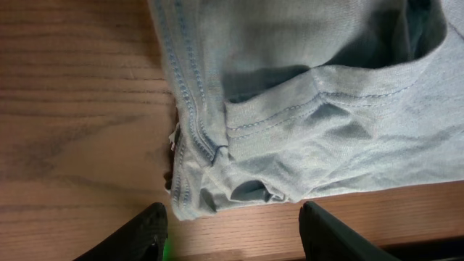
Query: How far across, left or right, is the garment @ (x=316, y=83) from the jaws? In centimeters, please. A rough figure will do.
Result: Right by 5 centimeters.
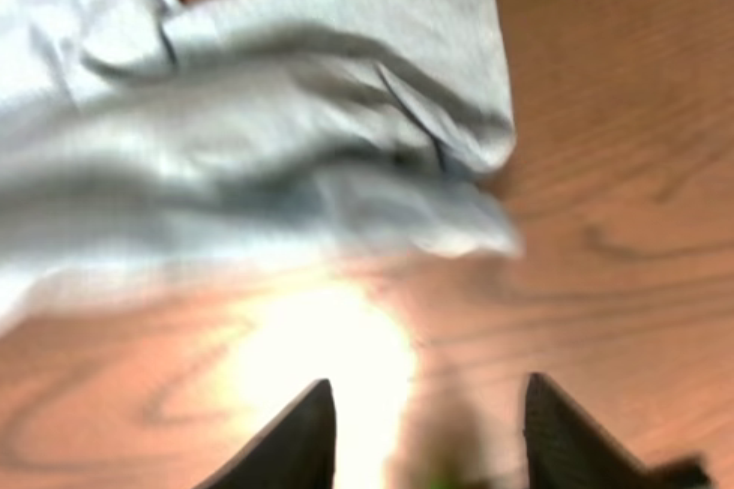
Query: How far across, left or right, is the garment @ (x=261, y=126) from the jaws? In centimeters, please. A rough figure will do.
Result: Left by 9 centimeters.
